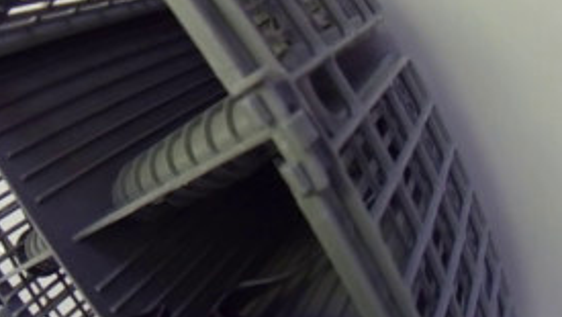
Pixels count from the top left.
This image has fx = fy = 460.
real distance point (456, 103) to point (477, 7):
1.5in
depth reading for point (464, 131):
6.9in
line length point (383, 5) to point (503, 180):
3.3in
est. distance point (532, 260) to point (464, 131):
2.6in
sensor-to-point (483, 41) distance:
6.3in
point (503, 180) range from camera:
6.9in
